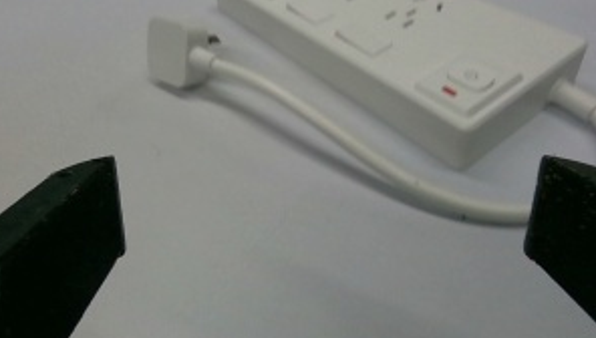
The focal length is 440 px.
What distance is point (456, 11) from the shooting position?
230 mm

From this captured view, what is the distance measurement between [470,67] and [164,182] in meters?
0.149

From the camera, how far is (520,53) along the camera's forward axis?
0.658ft

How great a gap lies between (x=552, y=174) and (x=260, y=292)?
0.353 feet

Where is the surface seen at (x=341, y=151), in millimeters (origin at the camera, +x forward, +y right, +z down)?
(205, 20, -8)

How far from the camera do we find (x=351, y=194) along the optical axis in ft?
0.617

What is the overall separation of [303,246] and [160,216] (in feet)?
0.213

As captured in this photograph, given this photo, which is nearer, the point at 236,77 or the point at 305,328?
the point at 305,328

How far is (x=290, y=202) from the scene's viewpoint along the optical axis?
18.8cm

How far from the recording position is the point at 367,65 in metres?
0.208

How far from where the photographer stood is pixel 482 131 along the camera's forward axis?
18.2cm

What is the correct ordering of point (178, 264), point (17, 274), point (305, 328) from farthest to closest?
point (178, 264) > point (305, 328) > point (17, 274)

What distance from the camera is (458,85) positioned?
0.620 feet

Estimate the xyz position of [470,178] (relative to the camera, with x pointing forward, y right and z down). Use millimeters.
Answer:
(187, 72, 4)

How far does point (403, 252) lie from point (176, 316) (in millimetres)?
87

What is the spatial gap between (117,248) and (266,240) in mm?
92

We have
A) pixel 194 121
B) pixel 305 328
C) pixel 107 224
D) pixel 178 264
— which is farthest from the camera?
pixel 194 121

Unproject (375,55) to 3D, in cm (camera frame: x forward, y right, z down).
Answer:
(21.1, 3.8, -5.5)

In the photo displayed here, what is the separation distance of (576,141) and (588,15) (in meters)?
0.111

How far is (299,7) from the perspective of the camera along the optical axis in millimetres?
249

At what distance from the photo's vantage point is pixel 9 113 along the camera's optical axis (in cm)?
25.4

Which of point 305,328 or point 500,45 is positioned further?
point 500,45

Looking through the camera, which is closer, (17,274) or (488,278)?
(17,274)
